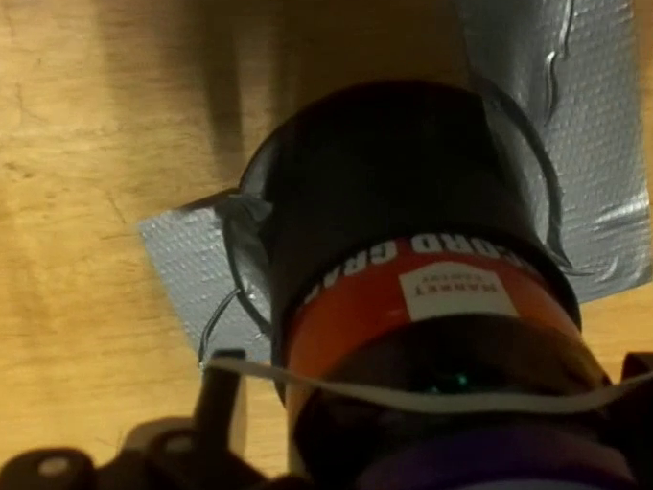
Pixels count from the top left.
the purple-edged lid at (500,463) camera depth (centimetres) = 11.1
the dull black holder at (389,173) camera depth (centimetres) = 18.7
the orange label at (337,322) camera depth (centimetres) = 15.1
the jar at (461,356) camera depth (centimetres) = 13.2
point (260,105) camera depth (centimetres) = 21.7
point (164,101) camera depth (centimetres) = 21.4
